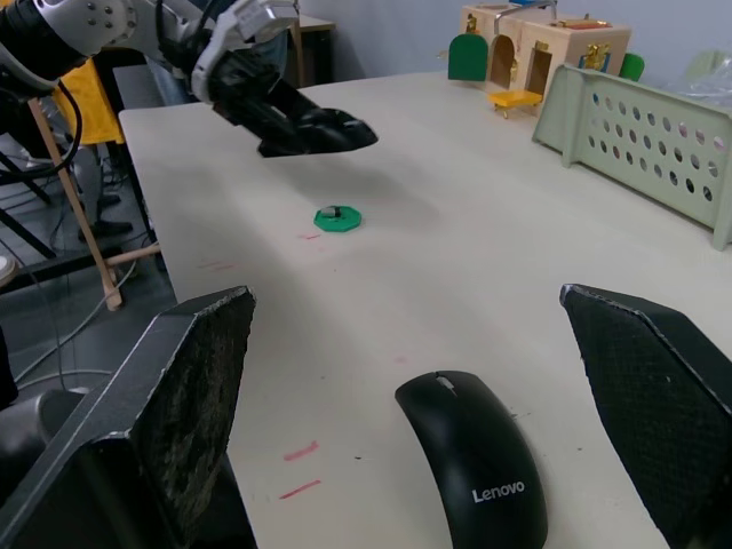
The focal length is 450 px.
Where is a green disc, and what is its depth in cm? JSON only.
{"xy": [339, 216], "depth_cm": 44.2}
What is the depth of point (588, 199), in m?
0.47
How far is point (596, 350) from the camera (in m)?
0.09
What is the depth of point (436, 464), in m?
0.22
